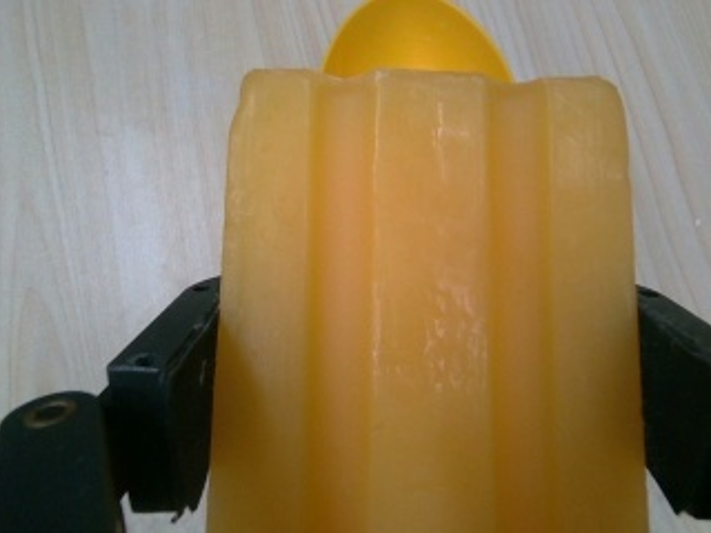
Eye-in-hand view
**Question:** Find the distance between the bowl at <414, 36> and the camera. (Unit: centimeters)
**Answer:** about 18.1 centimeters

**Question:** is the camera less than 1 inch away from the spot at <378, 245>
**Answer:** no

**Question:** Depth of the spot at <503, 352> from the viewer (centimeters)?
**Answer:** about 7.4 centimeters

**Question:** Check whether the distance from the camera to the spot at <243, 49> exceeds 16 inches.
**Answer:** no

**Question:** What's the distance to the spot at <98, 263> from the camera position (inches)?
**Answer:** about 8.6 inches

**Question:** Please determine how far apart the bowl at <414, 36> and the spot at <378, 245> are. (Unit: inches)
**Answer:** about 5.4 inches

